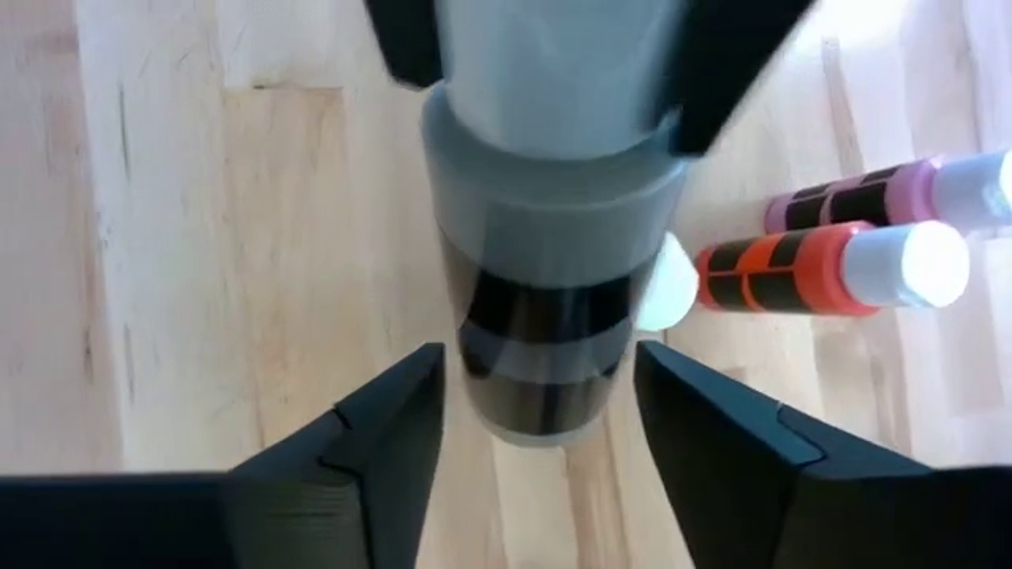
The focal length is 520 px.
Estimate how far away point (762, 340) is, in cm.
25.5
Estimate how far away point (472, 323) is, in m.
0.081
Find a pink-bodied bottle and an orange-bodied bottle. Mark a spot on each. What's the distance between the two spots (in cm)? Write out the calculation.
Pink-bodied bottle: pixel (954, 192), depth ≈ 17.8 cm
Orange-bodied bottle: pixel (845, 269), depth ≈ 17.0 cm
Difference across the image ≈ 5.1 cm
Depth difference = 17.8 − 17.0 = 0.8 cm
Total distance = √(difference across the image² + depth difference²) = √(5.1² + 0.8²) = 5.2 cm
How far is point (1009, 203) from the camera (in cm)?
16.6
